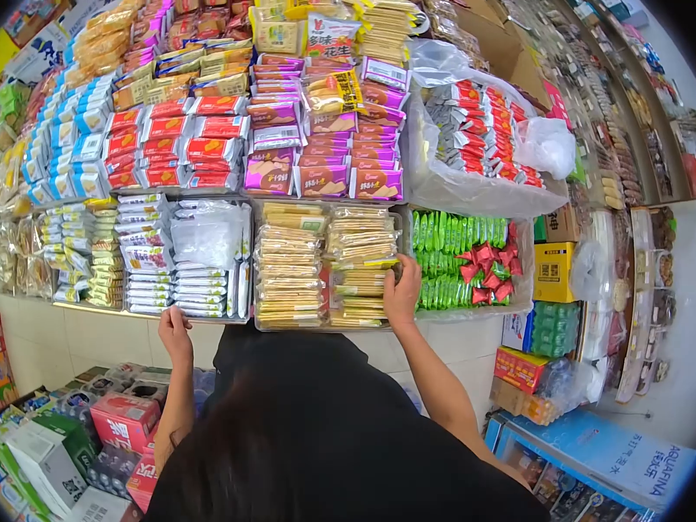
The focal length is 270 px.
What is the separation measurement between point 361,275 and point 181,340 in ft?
1.247

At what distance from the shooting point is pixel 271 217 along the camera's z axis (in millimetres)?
459

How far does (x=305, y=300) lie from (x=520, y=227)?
0.674 meters

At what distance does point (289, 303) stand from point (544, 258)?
4.985 feet

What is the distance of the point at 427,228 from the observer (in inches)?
22.90

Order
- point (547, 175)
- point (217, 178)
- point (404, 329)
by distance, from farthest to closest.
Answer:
point (547, 175) > point (404, 329) > point (217, 178)

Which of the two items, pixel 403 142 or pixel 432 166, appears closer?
pixel 432 166

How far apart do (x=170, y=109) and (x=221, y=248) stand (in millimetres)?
270

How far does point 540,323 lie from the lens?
51.58 inches

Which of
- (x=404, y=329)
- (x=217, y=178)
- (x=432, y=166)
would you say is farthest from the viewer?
(x=404, y=329)

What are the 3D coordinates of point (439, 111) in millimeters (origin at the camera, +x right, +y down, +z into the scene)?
(233, -377, 568)

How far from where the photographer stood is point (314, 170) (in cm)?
40.3

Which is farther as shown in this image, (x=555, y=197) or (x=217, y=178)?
(x=555, y=197)

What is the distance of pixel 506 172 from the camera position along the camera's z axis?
532 millimetres

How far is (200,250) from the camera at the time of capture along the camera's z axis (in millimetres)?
436

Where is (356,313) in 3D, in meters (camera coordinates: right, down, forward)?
(0.016, 0.105, 0.531)

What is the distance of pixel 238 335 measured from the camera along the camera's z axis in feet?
1.577

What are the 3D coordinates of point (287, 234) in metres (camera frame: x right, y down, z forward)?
(-0.108, -0.046, 0.464)

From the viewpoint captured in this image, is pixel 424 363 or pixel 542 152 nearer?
pixel 424 363

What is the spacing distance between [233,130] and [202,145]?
0.053 m

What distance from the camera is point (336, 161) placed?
1.380 ft

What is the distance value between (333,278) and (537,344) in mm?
1489

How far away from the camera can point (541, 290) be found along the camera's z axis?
4.302 feet
